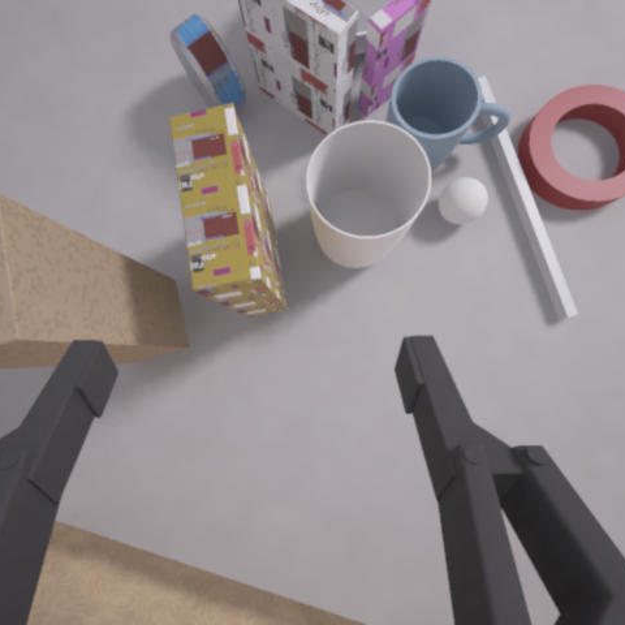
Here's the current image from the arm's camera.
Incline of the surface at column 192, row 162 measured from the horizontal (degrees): 0 degrees
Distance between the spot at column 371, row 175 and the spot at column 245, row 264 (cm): 19.6 centimetres
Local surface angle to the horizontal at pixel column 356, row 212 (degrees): 0 degrees
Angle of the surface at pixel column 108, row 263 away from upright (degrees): 0 degrees
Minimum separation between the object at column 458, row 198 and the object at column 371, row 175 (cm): 3.7 centimetres
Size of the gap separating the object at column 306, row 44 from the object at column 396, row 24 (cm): 2.0 centimetres
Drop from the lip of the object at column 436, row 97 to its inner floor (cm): 7.2 centimetres
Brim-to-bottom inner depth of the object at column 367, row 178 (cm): 11.0 centimetres
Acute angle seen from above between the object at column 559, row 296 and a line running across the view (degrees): 74 degrees
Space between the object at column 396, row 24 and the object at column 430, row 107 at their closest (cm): 2.2 centimetres
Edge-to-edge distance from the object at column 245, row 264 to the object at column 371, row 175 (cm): 3.8 centimetres
